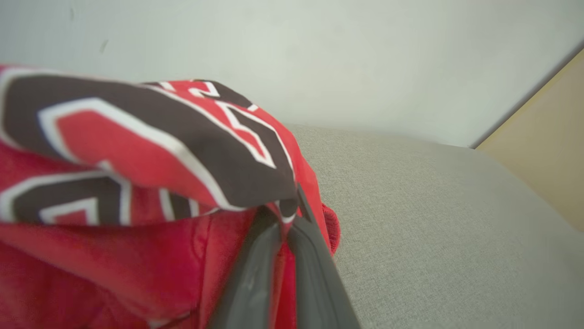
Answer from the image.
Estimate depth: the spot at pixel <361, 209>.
21.1 centimeters

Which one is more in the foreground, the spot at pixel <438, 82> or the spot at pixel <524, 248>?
The spot at pixel <524, 248>

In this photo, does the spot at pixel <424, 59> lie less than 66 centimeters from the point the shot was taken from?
Yes

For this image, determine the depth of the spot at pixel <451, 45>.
43.7 centimeters

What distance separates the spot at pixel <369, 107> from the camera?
50.8 centimeters

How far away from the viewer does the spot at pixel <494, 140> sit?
68.7 centimeters

